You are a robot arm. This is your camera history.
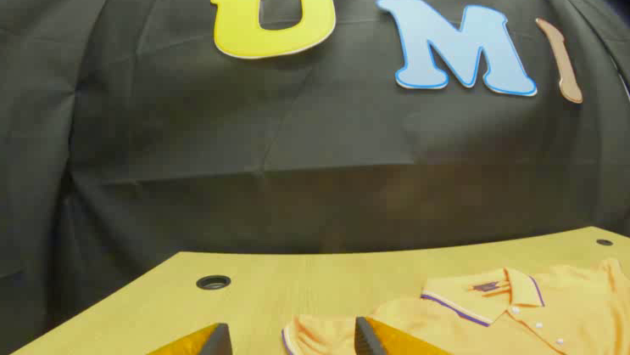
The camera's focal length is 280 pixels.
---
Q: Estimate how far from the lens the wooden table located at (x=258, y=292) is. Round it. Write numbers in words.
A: thirty-eight centimetres
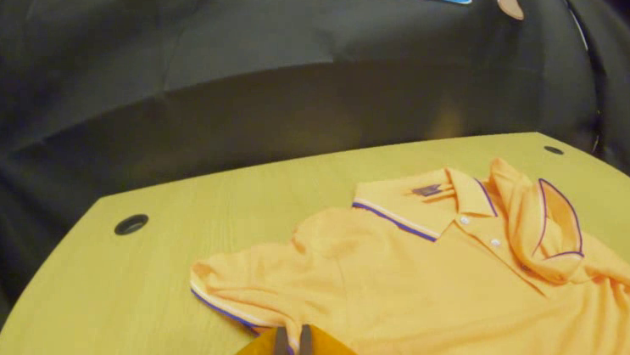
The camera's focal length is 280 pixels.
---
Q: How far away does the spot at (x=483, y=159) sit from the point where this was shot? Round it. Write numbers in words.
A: forty-eight centimetres
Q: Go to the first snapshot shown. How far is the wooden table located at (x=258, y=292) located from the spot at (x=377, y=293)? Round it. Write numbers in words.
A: eighteen centimetres
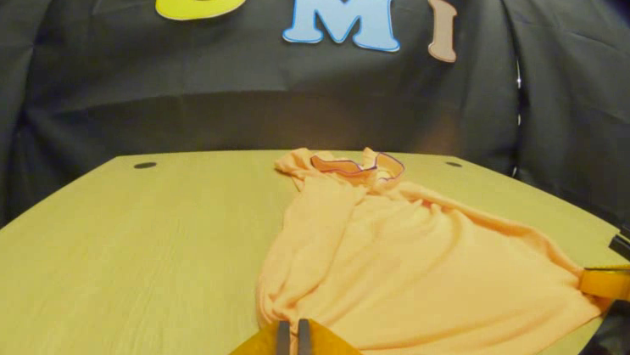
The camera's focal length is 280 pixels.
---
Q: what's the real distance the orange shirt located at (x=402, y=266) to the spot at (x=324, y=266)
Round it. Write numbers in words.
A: seven centimetres
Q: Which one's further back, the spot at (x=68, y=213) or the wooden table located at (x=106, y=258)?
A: the spot at (x=68, y=213)
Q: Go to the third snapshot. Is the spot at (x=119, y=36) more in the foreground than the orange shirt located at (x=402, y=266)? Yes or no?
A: no
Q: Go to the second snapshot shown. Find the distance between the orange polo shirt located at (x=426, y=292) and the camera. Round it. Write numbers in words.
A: nineteen centimetres
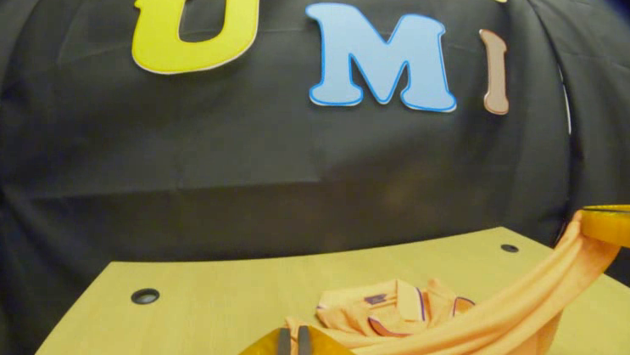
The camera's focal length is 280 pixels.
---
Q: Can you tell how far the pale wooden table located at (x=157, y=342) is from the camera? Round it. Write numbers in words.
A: twenty-nine centimetres
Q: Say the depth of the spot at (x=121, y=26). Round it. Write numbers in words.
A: forty-seven centimetres
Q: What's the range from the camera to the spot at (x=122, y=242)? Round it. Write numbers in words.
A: fifty-six centimetres
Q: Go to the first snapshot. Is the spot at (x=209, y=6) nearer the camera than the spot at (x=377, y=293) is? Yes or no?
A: no
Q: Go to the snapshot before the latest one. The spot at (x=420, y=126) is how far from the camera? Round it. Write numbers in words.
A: ninety-three centimetres
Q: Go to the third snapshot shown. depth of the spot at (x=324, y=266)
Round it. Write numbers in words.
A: twenty-two centimetres
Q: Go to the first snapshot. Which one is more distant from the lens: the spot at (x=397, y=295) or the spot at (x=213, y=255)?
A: the spot at (x=213, y=255)
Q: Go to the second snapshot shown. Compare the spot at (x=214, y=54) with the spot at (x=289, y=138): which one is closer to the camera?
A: the spot at (x=214, y=54)
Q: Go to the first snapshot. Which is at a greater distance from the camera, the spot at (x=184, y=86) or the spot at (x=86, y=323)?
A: the spot at (x=184, y=86)
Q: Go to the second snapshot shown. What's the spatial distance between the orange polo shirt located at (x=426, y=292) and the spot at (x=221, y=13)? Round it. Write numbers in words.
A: fifty-nine centimetres
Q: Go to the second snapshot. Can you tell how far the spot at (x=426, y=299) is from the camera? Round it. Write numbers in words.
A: eighteen centimetres
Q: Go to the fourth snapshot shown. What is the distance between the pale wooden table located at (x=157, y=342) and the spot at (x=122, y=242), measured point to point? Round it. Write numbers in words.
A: thirty-nine centimetres
